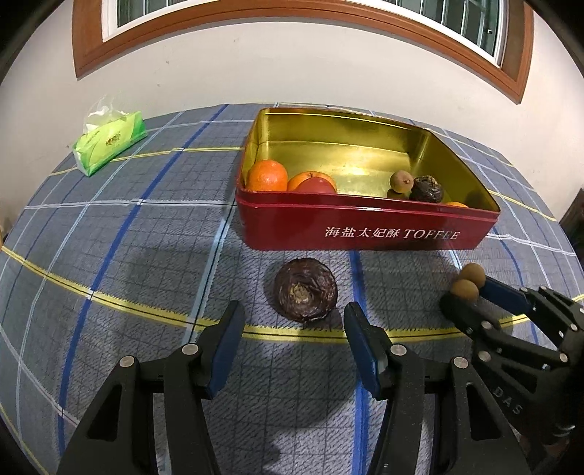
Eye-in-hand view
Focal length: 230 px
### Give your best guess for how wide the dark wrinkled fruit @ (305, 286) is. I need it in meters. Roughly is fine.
That'd be about 0.03 m.

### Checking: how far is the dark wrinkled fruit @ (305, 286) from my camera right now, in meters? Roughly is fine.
Depth: 0.12 m.

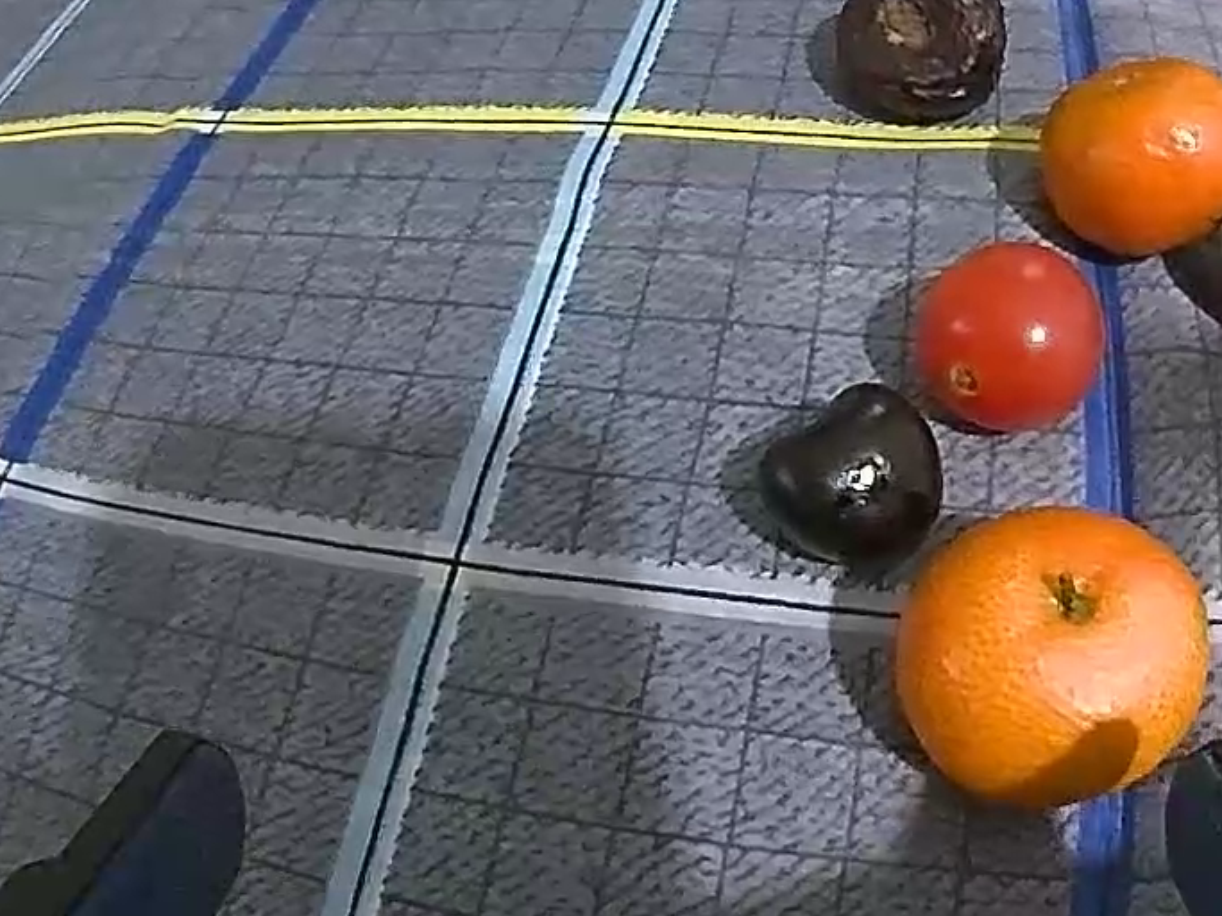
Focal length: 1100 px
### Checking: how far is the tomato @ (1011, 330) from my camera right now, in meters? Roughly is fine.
Depth: 0.17 m.

